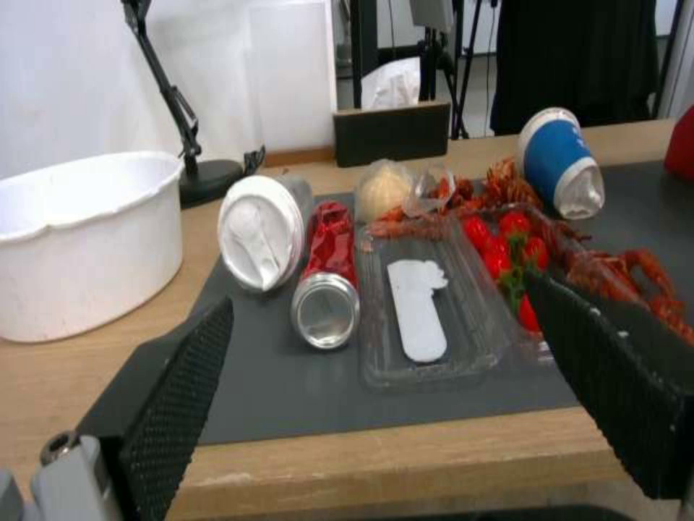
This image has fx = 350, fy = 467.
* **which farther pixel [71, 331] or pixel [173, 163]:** pixel [173, 163]
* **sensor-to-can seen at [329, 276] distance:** 10.9 in
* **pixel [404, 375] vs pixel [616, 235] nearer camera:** pixel [404, 375]
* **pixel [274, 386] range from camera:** 10.8 in
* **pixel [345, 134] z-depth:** 27.3 in
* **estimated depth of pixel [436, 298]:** 13.1 in
